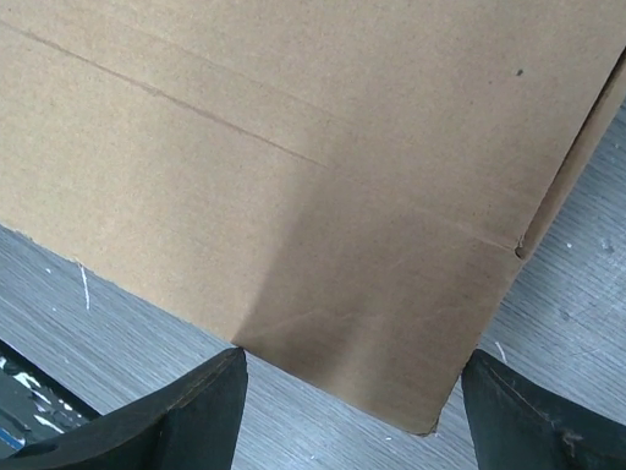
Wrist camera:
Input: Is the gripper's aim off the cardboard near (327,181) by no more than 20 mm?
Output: no
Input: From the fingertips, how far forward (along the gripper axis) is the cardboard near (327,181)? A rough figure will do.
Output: ~0.02 m
